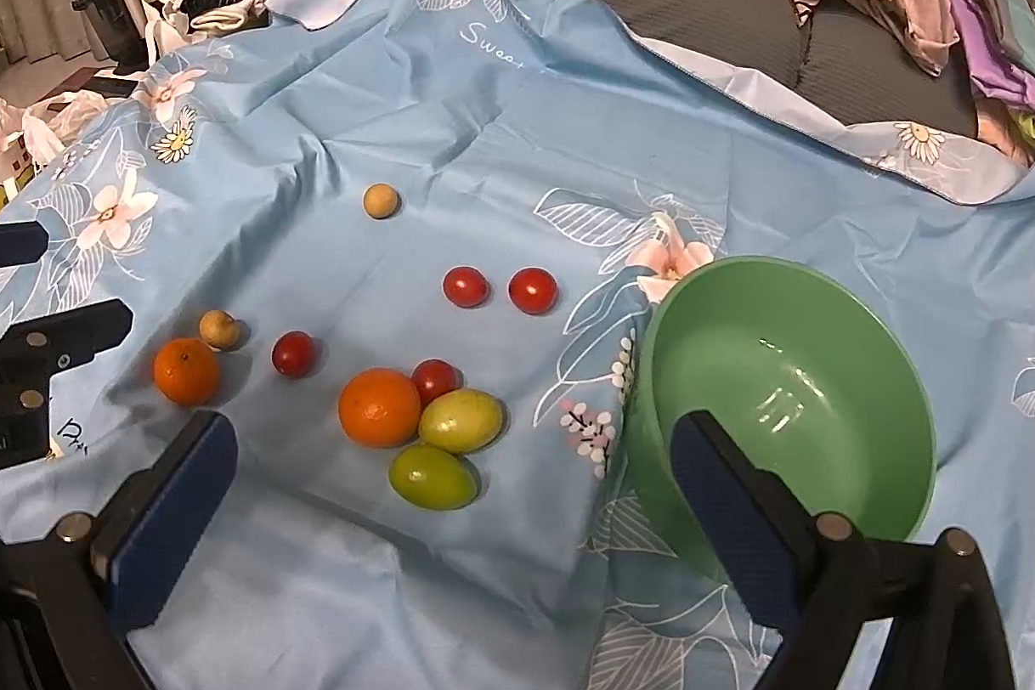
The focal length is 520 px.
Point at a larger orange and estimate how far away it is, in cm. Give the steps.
Location: (379, 404)
Edge pixels: (338, 407), (421, 407)
Size in the image = 421 - 338 = 83 px
Real size ≈ 4.5 cm
Distance = focal length × real size / size in the image = 520 × 4.5 / 83 = 28.2 cm
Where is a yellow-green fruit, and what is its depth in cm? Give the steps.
Location: (464, 419)
Edge pixels: (426, 408), (498, 432)
Size in the image = √((498 - 426)² + (432 - 408)²) = 76 px
Real size ≈ 4.2 cm
Distance = focal length × real size / size in the image = 520 × 4.2 / 76 = 28.7 cm
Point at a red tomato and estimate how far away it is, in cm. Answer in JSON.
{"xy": [530, 289], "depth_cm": 34.4}
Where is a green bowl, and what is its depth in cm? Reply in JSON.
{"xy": [761, 342], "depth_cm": 31.7}
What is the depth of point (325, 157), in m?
0.419
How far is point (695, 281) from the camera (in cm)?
28.0
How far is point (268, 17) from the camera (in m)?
0.729
